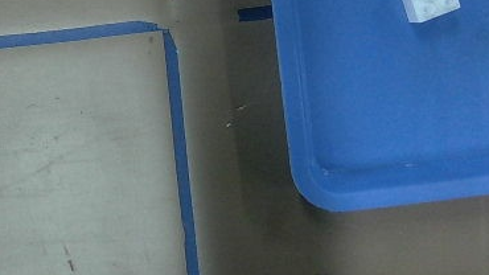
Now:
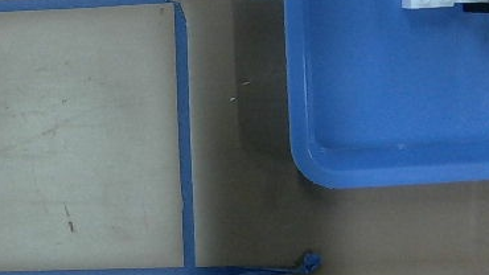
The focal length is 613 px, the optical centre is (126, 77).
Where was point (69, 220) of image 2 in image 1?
[68, 259]
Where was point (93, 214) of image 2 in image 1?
[93, 252]
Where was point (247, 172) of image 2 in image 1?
[249, 199]
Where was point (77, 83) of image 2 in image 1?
[68, 118]
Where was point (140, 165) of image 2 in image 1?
[138, 199]
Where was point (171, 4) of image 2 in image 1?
[159, 32]
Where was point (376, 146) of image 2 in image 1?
[379, 164]
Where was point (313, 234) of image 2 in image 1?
[321, 259]
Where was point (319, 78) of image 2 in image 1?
[316, 99]
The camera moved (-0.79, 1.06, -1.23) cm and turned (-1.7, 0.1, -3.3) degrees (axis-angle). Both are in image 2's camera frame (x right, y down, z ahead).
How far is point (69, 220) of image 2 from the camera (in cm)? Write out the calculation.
Match in image 1: (68, 259)
Lens distortion: small
Without the rotation = (68, 259) rotated by (1.7, -0.1, 3.3) degrees = (58, 236)
Shift in y = 236 − 220 = 16 px
Pixels from centre = 236 − 77 = 159 px
Depth = (focal length × move down − pixels from centre × move ahead) ÷ shift = (613 × 1.06 − 159 × (-1.23)) ÷ 16 = (649.78 − (-195.57)) ÷ 16 = 845.35 ÷ 16 = 52.8 cm
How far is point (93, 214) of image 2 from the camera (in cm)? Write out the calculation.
Match in image 1: (93, 252)
Lens distortion: small
Without the rotation = (93, 252) rotated by (1.7, -0.1, 3.3) degrees = (83, 230)
Shift in y = 230 − 214 = 16 px
Pixels from centre = 230 − 77 = 153 px
Depth = (focal length × move down − pixels from centre × move ahead) ÷ shift = (613 × 1.06 − 153 × (-1.23)) ÷ 16 = (649.78 − (-188.19)) ÷ 16 = 837.97 ÷ 16 = 52.4 cm
